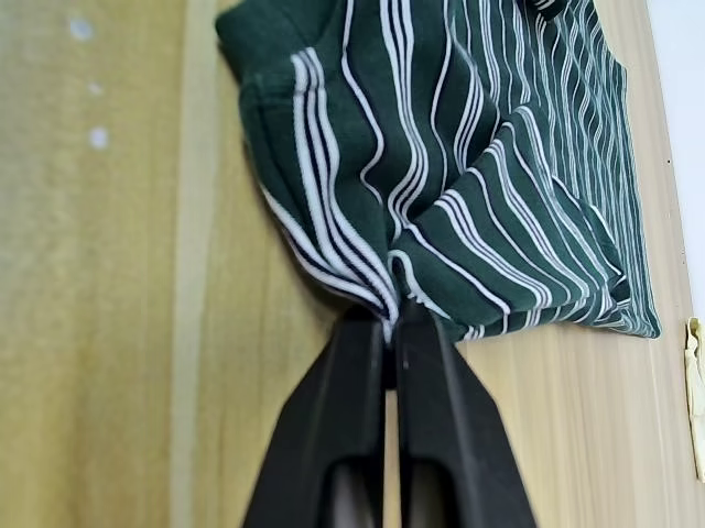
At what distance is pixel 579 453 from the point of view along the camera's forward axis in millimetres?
239

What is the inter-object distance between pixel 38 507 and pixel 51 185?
0.222ft

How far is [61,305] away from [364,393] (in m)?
0.068

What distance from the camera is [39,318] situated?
0.070m

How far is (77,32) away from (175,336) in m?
0.076

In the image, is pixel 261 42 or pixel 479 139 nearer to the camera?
pixel 261 42

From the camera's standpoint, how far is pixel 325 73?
0.101m

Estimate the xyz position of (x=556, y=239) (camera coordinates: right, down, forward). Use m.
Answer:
(0.113, -0.024, 0.190)

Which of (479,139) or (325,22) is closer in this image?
(325,22)

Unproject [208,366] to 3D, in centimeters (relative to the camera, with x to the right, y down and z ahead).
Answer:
(-3.9, 2.2, 8.7)

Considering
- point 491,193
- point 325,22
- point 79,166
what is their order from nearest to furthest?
1. point 79,166
2. point 325,22
3. point 491,193

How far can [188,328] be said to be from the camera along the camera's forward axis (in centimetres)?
8.6

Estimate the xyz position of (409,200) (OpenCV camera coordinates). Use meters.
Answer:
(0.019, -0.030, 0.124)

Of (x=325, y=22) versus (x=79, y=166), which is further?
(x=325, y=22)

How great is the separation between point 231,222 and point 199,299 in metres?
0.023

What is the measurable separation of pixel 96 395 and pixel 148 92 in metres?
0.075

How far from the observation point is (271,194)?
0.095 meters

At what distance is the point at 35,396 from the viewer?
0.068m

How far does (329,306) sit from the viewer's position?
105 mm

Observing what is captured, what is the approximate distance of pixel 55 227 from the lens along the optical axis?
2.86 inches

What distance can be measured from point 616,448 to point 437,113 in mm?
328

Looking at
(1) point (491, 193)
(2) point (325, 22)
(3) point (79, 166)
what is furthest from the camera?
(1) point (491, 193)

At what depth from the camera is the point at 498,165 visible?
0.155 metres
